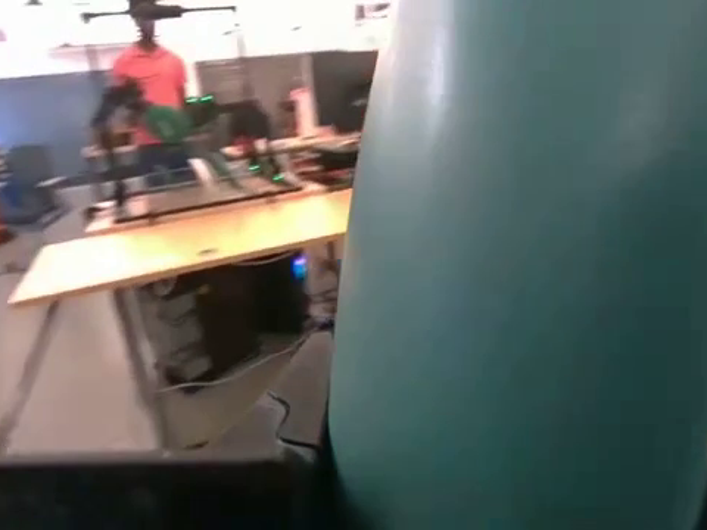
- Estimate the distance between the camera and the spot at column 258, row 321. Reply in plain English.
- The distance from the camera to the spot at column 258, row 321 is 8.8 feet.
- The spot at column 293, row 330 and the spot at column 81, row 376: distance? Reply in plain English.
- From the spot at column 293, row 330 to the spot at column 81, row 376 it is 3.9 feet.
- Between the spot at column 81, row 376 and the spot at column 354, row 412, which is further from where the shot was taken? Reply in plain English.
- Comparing the spot at column 81, row 376 and the spot at column 354, row 412, the more distant object is the spot at column 81, row 376.
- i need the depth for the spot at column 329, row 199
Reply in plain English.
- Relative to the camera, the spot at column 329, row 199 sits at a depth of 7.9 feet.
